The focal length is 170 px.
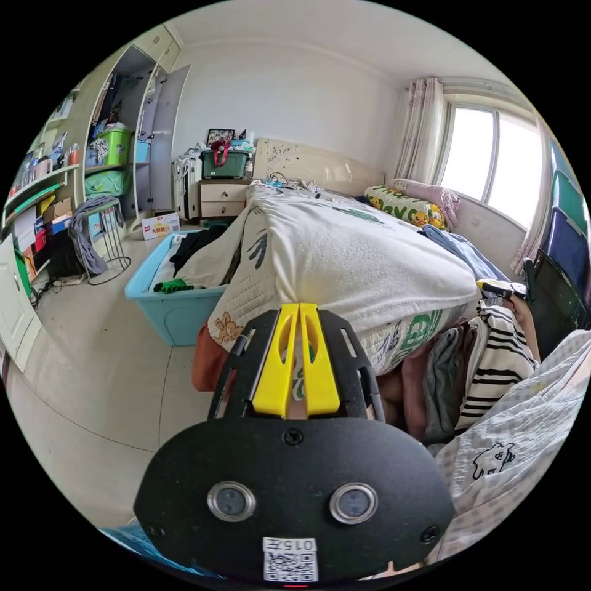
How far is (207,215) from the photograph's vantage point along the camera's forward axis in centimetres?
222.2

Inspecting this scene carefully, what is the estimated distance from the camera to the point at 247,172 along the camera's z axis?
7.769 feet

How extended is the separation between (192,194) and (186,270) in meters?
2.28

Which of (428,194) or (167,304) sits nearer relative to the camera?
(167,304)

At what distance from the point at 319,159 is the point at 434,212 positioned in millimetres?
2258

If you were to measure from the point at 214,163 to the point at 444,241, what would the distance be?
3074 mm

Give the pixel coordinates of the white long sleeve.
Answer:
(345, 259)

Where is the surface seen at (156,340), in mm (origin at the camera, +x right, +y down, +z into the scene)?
(-793, 224, 752)

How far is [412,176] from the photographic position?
2.43 meters

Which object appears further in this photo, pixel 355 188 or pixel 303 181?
pixel 355 188

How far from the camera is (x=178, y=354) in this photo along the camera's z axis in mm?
732

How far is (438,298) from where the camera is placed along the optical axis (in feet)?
1.15

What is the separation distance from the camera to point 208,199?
207.3 centimetres

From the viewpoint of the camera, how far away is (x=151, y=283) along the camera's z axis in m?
0.67

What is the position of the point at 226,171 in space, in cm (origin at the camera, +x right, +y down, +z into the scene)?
(-114.6, -204.3, 214.5)

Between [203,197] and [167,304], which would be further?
[203,197]

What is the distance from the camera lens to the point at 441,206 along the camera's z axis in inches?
67.33

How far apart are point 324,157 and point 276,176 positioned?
3.854 ft
